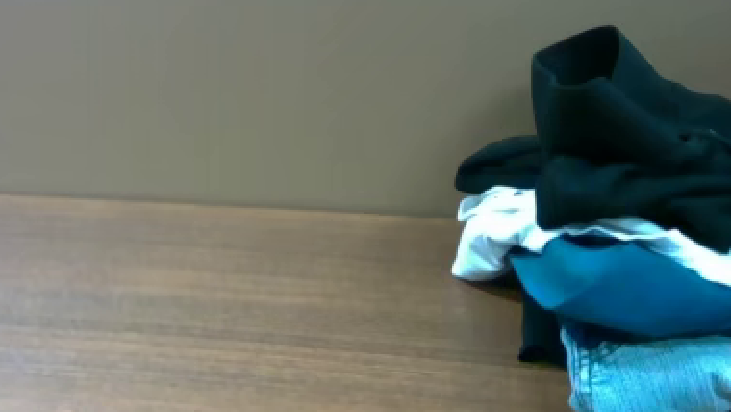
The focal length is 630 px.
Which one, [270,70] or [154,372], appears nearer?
[154,372]

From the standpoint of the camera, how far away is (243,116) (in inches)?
24.63

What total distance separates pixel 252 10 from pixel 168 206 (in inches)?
8.87

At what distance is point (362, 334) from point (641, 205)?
213 millimetres

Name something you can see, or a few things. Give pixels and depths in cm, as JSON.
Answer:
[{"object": "beige wall", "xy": [208, 16], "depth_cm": 58.8}, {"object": "blue garment", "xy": [633, 285], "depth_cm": 33.0}]

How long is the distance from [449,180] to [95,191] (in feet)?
1.231

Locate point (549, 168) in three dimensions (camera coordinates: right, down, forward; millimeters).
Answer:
(116, -24, 385)

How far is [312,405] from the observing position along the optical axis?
384mm

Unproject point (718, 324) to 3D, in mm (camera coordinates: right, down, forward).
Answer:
(195, 65, 323)

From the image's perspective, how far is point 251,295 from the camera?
0.505m

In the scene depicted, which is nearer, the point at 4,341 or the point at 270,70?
the point at 4,341

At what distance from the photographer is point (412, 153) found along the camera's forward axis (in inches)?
24.01

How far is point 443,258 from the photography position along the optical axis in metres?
0.551

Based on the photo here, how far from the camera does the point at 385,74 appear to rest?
581 millimetres

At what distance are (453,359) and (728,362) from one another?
0.173m

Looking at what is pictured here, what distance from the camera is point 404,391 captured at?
0.391 metres

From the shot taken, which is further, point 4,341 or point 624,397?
point 4,341

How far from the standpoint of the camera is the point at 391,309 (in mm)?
480
